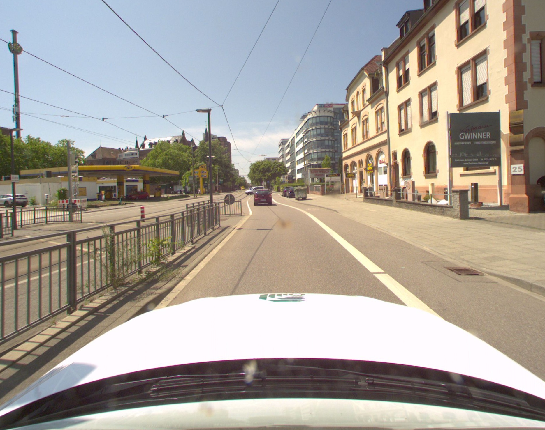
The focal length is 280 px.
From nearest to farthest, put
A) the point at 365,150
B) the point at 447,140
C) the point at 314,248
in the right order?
the point at 314,248, the point at 447,140, the point at 365,150

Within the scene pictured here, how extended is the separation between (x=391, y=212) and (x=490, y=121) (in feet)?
18.1

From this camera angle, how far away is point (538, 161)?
1120cm

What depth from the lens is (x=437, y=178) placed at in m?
16.6

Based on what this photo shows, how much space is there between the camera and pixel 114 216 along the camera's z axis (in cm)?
1910

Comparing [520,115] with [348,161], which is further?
[348,161]

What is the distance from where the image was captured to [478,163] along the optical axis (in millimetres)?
11230

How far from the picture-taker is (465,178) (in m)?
14.3

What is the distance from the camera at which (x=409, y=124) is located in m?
19.8

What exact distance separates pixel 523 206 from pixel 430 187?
15.3ft

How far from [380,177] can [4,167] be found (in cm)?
8006

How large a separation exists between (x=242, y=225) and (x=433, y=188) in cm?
1067

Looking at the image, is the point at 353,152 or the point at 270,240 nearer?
the point at 270,240

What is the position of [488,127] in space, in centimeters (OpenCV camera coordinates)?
(884, -353, 1106)

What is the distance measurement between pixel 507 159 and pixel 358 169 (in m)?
20.2

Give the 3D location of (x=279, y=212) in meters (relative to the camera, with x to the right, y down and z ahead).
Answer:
(0.41, -0.15, 16.64)

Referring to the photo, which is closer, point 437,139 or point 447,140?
point 447,140

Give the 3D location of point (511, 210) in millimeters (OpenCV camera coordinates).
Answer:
(9325, -170, 10847)

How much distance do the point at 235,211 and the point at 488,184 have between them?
13.9m

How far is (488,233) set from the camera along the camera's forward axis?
7346 mm

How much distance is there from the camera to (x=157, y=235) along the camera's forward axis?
5.46 metres

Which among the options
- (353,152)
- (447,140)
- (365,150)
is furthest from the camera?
(353,152)

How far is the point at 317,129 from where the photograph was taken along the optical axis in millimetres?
72626
